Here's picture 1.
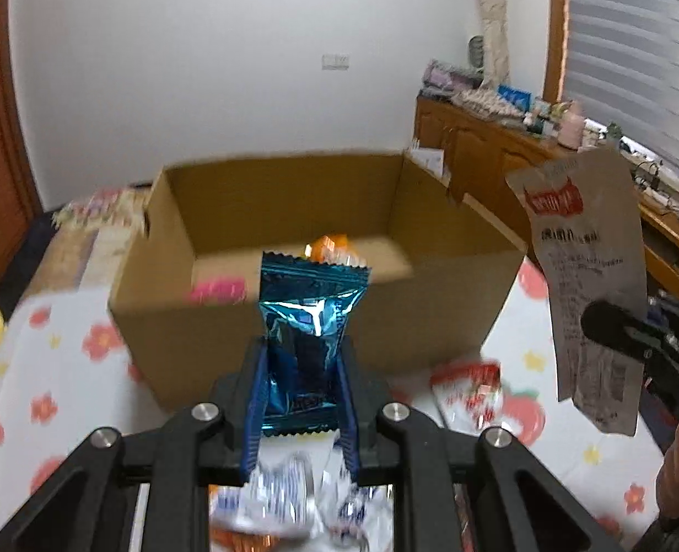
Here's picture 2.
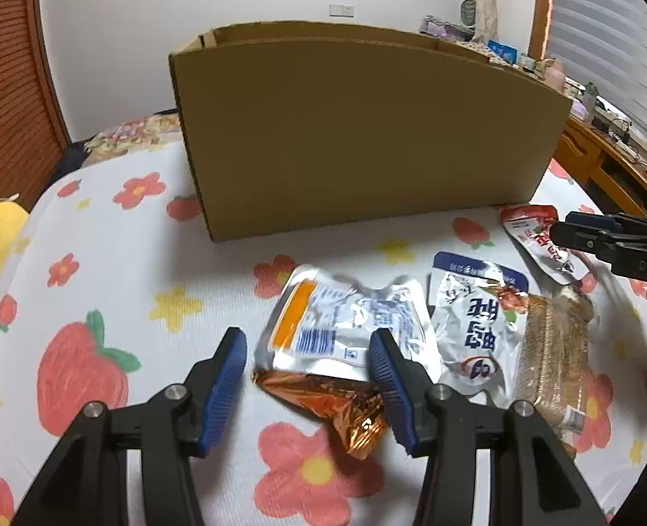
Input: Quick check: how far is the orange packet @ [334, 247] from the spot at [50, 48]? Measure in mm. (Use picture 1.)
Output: 2049 mm
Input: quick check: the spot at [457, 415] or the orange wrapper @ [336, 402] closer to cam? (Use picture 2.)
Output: the spot at [457, 415]
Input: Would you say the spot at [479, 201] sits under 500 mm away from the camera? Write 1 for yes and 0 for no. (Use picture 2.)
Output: 1
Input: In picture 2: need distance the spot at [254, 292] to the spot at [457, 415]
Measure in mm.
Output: 126 mm
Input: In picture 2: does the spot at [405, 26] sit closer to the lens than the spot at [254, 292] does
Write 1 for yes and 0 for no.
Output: 0
